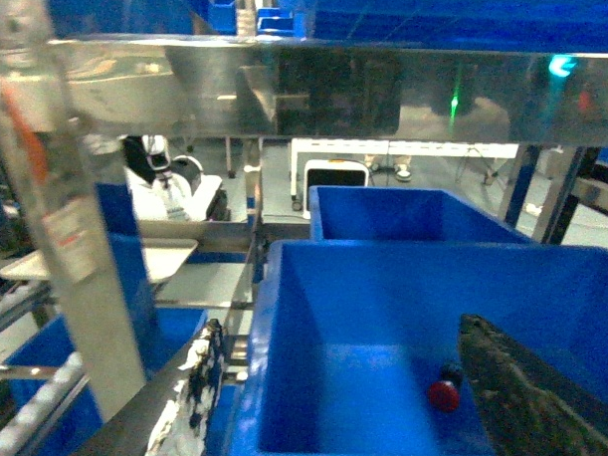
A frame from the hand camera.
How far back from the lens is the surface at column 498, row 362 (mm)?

81mm

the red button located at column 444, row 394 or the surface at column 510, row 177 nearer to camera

the red button located at column 444, row 394

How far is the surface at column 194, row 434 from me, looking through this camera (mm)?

80mm

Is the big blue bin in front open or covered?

The big blue bin in front is open at the top.

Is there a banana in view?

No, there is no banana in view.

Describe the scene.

A large blue bin sits in the foreground with a small red and black object inside, and two dark, blurry gripper fingers reach in from the bottom. Behind it are another blue bin, a metal frame with a shiny horizontal beam, and some white equipment in the background.

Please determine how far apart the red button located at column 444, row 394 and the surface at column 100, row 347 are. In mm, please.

407mm

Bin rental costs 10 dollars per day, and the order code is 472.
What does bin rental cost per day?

Bin rental costs 10 dollars per day.

